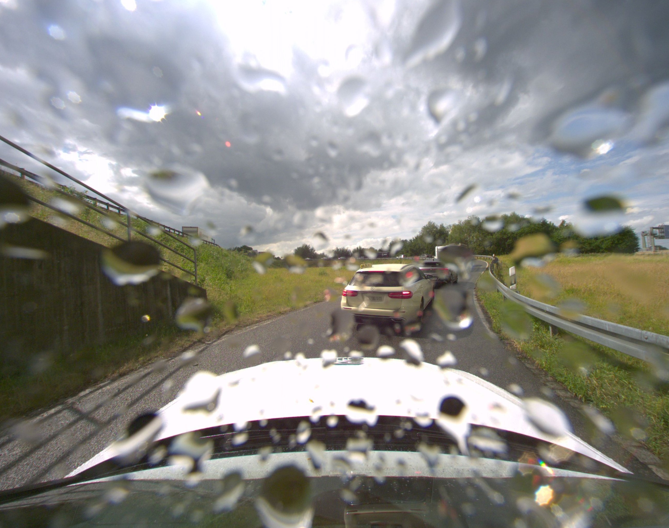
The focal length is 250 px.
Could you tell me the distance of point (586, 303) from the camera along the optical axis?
7.60 meters

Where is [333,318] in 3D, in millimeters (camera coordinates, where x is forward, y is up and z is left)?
(5809, -1235, 4)

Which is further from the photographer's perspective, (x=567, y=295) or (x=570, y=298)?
(x=567, y=295)

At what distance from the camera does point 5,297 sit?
420 centimetres

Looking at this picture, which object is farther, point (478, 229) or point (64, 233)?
point (478, 229)

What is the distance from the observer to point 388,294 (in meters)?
5.39

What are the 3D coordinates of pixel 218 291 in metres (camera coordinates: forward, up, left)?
(9.81, -1.05, 4.47)

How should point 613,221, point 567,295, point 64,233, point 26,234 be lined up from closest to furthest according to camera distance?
point 26,234
point 64,233
point 567,295
point 613,221

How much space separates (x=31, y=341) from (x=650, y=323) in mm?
11985

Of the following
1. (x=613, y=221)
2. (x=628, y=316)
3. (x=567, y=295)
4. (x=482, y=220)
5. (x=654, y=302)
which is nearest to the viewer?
(x=628, y=316)

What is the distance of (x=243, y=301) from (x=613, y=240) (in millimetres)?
75907

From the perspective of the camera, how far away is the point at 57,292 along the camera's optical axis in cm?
484

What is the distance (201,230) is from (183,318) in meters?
44.2

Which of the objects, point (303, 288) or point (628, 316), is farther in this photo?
point (303, 288)

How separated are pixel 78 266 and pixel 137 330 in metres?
1.81

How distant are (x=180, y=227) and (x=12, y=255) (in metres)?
43.9

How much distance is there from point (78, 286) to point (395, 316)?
255 inches

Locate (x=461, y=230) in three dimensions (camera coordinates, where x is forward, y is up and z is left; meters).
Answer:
(70.72, 9.50, -36.06)

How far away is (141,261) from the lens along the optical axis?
643 centimetres

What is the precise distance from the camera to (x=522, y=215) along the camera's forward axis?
63.8 meters

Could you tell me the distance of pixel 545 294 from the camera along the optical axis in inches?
377

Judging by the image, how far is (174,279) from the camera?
7.16 meters

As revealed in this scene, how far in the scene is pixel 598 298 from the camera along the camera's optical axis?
322 inches
